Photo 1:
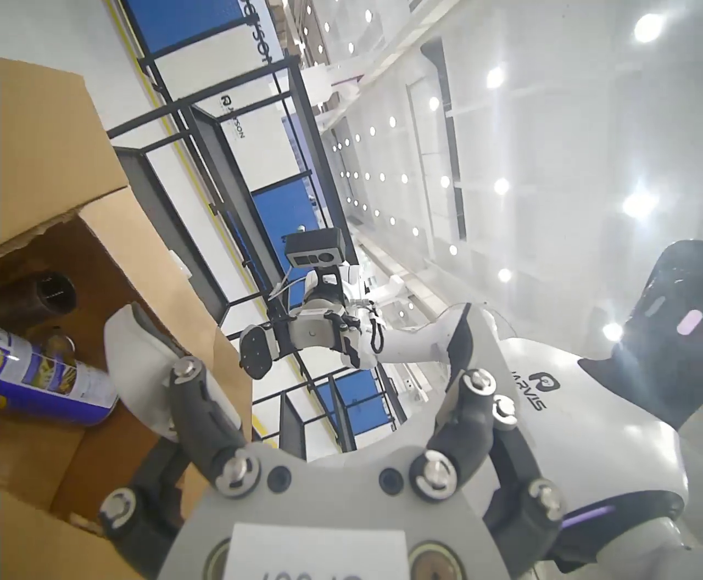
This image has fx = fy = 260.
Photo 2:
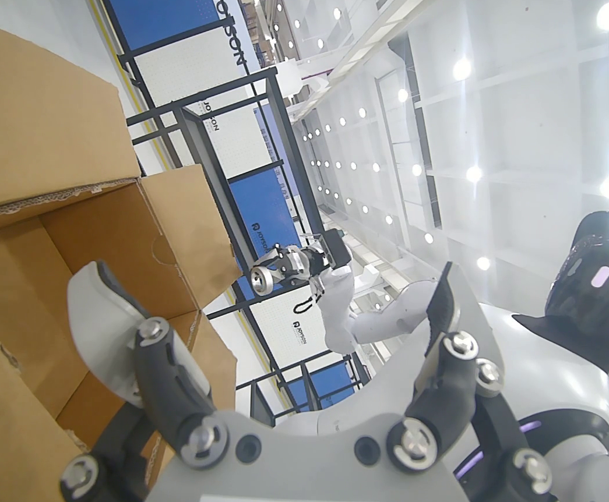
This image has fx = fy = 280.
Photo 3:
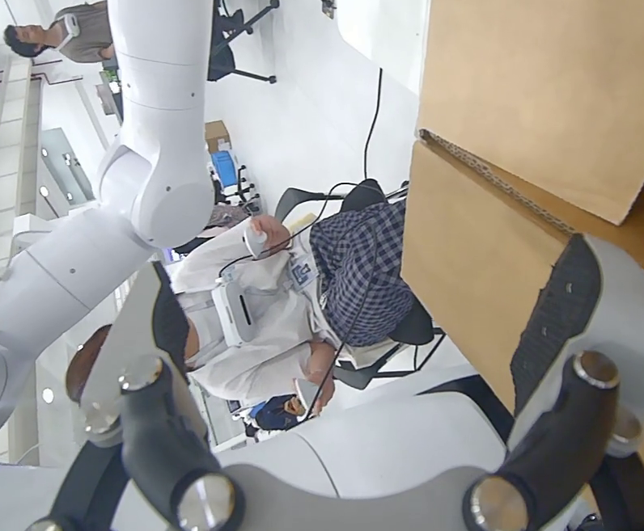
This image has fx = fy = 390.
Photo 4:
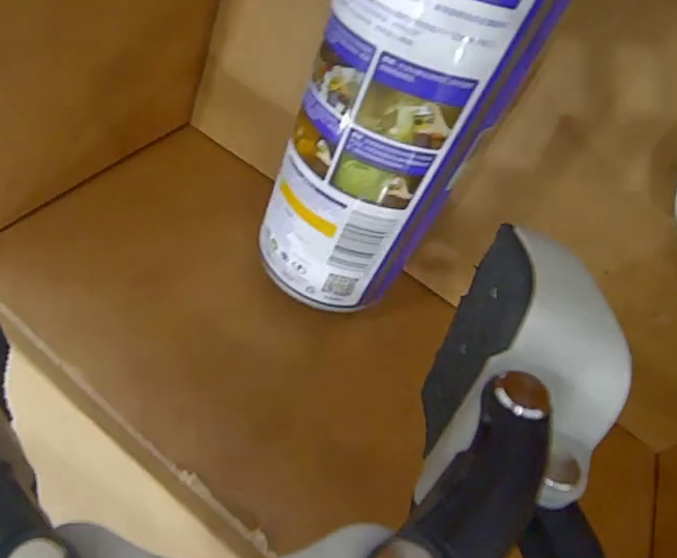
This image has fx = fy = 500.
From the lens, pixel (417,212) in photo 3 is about 0.24 meters away.
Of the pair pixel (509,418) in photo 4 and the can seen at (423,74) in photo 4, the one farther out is the can seen at (423,74) in photo 4.
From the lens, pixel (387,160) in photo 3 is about 1.72 meters away.
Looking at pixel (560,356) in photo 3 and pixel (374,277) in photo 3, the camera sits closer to pixel (560,356) in photo 3.
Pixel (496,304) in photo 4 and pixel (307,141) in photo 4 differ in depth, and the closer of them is pixel (496,304) in photo 4.
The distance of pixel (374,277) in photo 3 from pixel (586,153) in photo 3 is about 0.63 meters.
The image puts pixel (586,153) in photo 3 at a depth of 0.14 meters.
